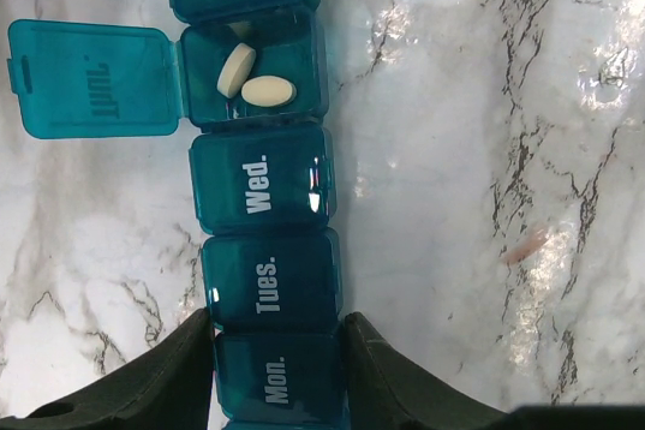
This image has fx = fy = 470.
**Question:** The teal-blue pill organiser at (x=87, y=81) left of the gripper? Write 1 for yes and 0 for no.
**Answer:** 1

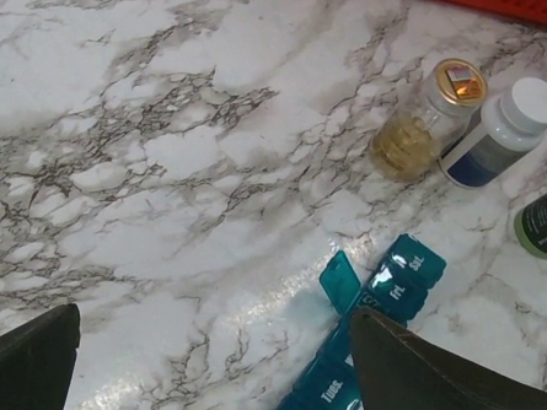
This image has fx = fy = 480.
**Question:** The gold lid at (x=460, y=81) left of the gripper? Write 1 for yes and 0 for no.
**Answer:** 0

